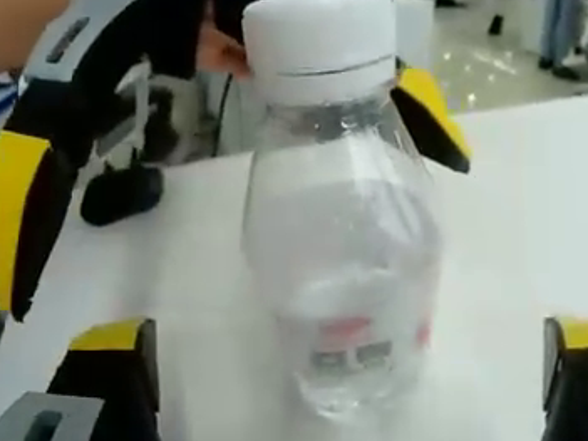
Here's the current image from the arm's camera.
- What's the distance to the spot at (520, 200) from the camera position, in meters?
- Roughly 0.256 m
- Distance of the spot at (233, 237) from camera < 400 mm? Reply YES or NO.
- YES
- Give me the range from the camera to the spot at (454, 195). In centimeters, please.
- Roughly 27.7 cm
